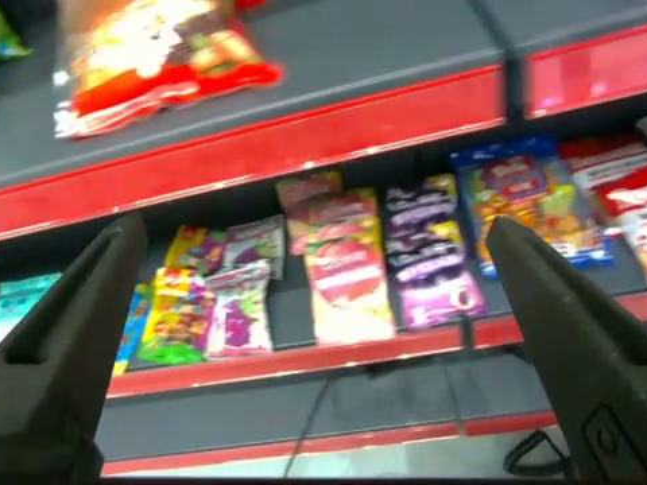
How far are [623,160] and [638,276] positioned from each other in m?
0.188

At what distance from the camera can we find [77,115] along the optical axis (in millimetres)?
353

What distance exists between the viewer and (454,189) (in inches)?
29.01

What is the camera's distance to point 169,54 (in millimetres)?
324

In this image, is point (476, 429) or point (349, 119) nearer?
point (349, 119)

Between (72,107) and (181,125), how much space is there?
0.110 meters

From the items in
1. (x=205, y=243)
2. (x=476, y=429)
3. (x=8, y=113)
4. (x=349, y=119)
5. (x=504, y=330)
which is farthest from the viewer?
(x=476, y=429)

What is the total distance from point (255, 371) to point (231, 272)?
16.1 centimetres

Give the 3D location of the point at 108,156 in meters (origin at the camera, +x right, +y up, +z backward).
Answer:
(-0.168, 0.067, -0.335)

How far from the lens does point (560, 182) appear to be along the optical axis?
2.289 ft

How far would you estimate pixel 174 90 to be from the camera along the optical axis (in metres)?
0.338

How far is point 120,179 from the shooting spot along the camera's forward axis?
0.339 meters

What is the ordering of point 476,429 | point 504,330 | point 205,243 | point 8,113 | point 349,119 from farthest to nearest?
point 476,429, point 205,243, point 504,330, point 8,113, point 349,119

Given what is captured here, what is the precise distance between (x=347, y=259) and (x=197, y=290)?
0.260 meters

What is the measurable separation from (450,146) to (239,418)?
0.727m

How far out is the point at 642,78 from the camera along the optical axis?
0.300 m

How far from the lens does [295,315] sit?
69.5cm

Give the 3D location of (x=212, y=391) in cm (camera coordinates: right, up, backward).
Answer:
(-26.5, -35.4, -103.1)

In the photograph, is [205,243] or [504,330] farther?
[205,243]

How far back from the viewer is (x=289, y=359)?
670mm

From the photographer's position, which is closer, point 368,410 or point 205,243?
point 205,243

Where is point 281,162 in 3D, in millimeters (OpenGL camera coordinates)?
(-32, 59, -331)
